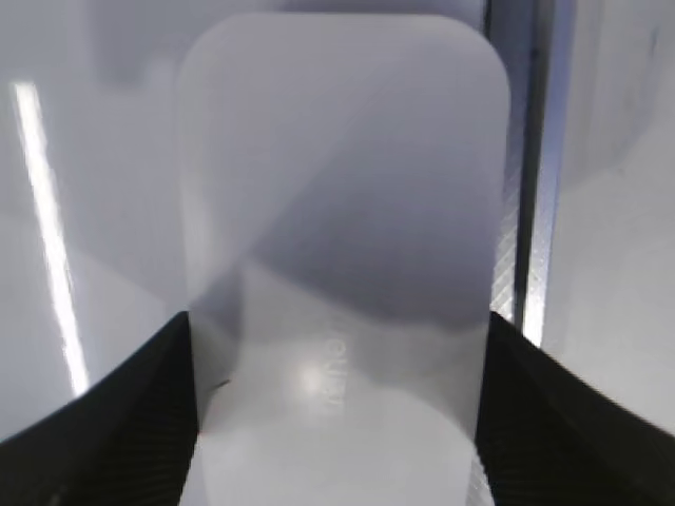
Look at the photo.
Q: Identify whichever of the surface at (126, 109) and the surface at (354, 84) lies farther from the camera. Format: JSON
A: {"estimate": "surface at (126, 109)"}
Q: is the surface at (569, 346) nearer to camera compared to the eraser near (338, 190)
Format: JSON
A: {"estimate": false}
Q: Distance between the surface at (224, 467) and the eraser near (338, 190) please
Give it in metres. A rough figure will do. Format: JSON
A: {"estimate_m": 0.07}
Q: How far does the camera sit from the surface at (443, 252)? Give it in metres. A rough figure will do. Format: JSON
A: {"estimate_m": 0.10}
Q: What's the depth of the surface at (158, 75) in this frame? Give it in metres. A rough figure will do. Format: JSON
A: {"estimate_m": 0.12}
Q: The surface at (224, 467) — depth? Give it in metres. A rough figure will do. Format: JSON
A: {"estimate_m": 0.12}
